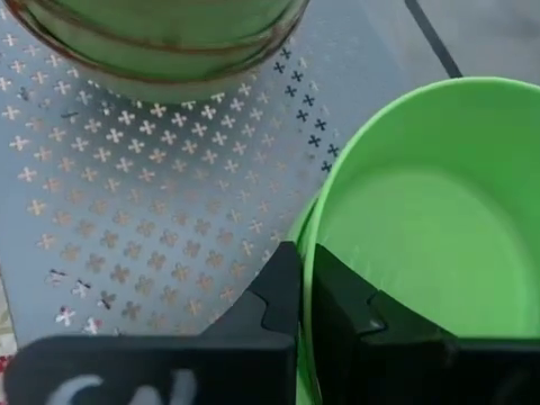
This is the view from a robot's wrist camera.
> Where along the depth axis is the plain green bowl @ (x=462, y=214), counting from the camera (cm)? Leave out the unit.
15.3
> Which is farther from the spot the photo was taken from, the surface at (x=191, y=306) or the surface at (x=244, y=170)?
surface at (x=244, y=170)
> Which is the closer of the two, the surface at (x=169, y=194) or the surface at (x=333, y=142)?
surface at (x=169, y=194)
> depth from camera for the surface at (x=294, y=174)
Report lengths in cm. Leave out the unit.
18.9
> Say the depth of the surface at (x=152, y=134). Report lengths in cm. Leave out the unit.
17.7
> Is the gap between the camera and the surface at (x=307, y=197) smaller than 45 centimetres? True or false?
true
> Determine the distance from the plain green bowl @ (x=462, y=214) to the surface at (x=191, y=306). Report lengths in cm. Leave out the unit.
12.1
